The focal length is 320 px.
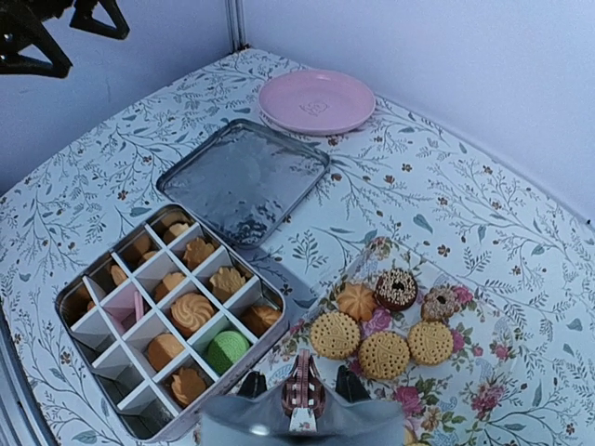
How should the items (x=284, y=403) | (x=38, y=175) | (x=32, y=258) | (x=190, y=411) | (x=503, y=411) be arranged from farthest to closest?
1. (x=38, y=175)
2. (x=32, y=258)
3. (x=503, y=411)
4. (x=190, y=411)
5. (x=284, y=403)

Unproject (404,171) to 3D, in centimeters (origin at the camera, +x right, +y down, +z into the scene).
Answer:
(15.2, -7.1, 43.3)

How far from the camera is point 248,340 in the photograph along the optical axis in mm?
255

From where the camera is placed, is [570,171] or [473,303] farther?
[570,171]

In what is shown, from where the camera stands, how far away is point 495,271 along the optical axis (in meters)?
0.335

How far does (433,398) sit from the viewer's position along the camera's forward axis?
25.1 centimetres

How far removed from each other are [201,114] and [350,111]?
10.14 inches

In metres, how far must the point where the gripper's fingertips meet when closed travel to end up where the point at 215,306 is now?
0.194

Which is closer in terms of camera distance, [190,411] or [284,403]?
[284,403]

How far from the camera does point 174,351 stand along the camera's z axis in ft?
0.873

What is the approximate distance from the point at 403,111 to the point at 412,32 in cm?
14.4

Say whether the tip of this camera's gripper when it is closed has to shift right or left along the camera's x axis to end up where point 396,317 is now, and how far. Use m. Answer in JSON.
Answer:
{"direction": "right", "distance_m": 0.099}

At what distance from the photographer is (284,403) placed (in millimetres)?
73

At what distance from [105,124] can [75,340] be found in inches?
17.41

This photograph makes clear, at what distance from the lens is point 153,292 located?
0.306 metres

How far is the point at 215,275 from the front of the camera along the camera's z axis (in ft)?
0.969

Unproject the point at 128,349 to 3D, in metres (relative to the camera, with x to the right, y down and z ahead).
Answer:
(-0.147, 0.112, 0.232)

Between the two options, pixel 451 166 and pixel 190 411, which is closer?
pixel 190 411

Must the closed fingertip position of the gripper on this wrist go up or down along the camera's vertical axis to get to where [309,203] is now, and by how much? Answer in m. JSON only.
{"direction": "up", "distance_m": 0.074}

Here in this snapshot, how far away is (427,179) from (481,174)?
4.05 inches

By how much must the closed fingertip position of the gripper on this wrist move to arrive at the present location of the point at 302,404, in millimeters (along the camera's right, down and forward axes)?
(0, -5, -21)

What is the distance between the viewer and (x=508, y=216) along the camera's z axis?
1.263 ft

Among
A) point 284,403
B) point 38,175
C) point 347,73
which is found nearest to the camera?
point 284,403

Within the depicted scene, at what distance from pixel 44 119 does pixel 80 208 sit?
10.85 inches

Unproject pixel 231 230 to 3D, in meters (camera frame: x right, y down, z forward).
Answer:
(-0.078, 0.012, 0.368)

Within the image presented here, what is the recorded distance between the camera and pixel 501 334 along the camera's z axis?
0.934ft

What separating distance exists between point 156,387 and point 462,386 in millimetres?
281
